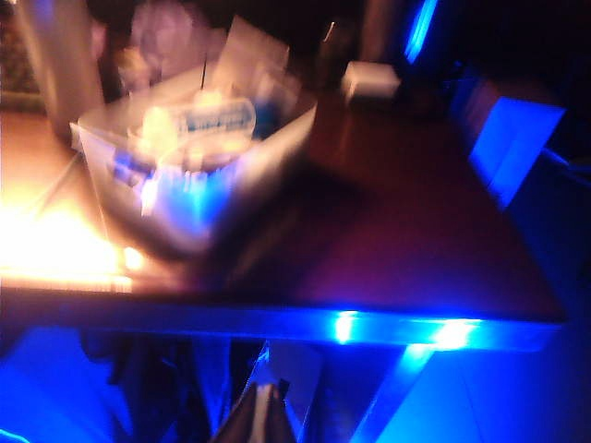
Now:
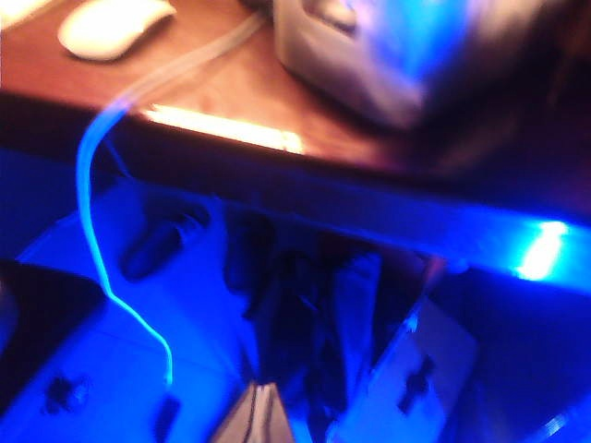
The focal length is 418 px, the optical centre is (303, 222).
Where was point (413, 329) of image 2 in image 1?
[267, 360]
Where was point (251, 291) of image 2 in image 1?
[114, 355]
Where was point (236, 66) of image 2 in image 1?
[62, 211]
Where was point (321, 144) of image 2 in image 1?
[140, 277]
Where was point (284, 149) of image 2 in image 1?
[110, 287]
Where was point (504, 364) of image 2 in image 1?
[338, 372]
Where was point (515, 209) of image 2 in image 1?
[275, 304]
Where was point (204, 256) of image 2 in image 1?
[56, 329]
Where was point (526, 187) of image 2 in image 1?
[282, 287]
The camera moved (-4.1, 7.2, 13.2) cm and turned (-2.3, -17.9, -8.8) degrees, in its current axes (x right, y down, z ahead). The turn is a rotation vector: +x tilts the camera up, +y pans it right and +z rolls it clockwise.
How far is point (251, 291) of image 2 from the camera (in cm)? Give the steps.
Same point in image 1: (114, 355)
Lens distortion: small
Corrected for the turn = (114, 355) rotated by (2.3, 17.9, 8.8) degrees = (242, 308)
Disparity in y = 308 - 291 = 17 px
Pixels from centre = 308 - 222 = 86 px
Depth = (focal length * move down - pixels from centre * move ahead) / disparity = (418 * 7.2 - 86 * 13.2) / 17 = (3009.6 - 1135.2) / 17 = 1874.4 / 17 = 110.3 cm
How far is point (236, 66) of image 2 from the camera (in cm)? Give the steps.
Same point in image 1: (62, 211)
Lens distortion: small
Corrected for the turn = (62, 211) rotated by (2.3, 17.9, 8.8) degrees = (218, 173)
Disparity in y = 173 - 66 = 107 px
Pixels from centre = 173 - 222 = -49 px
Depth = (focal length * move down - pixels from centre * move ahead) / disparity = (418 * 7.2 - (-49) * 13.2) / 107 = (3009.6 - (-646.8)) / 107 = 3656.4 / 107 = 34.2 cm
